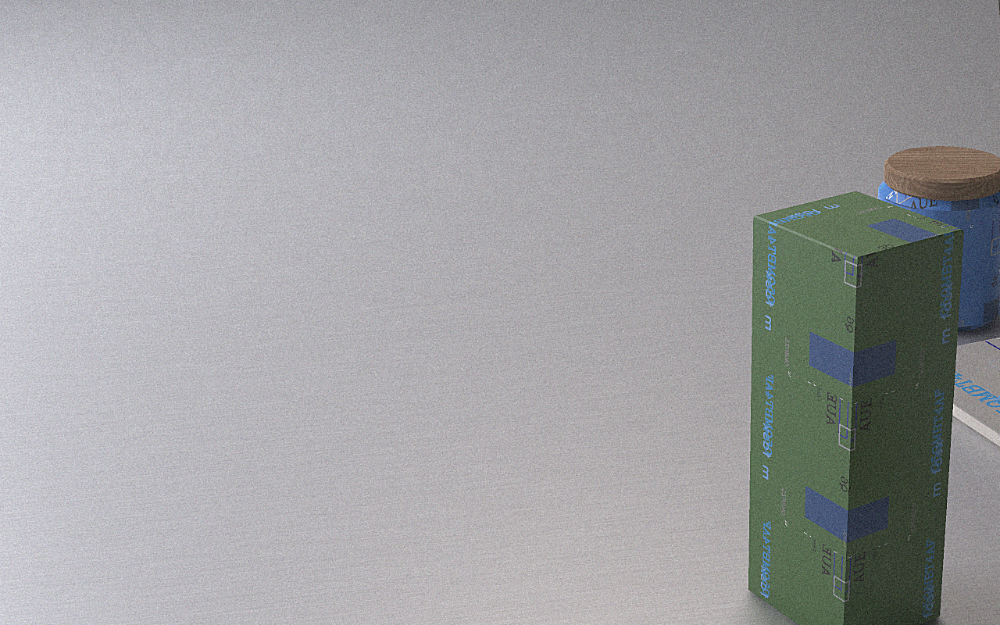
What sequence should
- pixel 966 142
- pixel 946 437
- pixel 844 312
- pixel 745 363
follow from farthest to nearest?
pixel 966 142, pixel 745 363, pixel 946 437, pixel 844 312

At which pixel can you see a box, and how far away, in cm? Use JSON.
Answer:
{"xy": [851, 409], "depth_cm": 73.7}

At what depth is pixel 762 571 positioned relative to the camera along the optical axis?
82.7cm

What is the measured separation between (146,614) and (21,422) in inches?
10.52

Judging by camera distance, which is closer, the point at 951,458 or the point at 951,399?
the point at 951,399

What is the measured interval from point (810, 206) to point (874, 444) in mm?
114

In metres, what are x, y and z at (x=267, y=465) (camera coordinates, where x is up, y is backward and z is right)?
(-0.091, -0.995, -0.138)

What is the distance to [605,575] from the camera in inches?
33.93

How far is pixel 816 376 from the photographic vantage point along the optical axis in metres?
0.754

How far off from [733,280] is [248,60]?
919 mm

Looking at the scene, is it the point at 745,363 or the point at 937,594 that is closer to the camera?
the point at 937,594

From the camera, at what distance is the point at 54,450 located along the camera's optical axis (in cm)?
102.7

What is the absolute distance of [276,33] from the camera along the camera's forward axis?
2117 millimetres

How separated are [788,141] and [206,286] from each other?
1.942ft

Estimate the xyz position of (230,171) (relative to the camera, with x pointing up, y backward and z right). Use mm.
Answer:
(131, -1563, -251)

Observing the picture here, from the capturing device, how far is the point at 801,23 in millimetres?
2044

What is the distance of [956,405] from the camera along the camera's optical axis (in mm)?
1006

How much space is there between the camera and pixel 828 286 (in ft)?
2.402
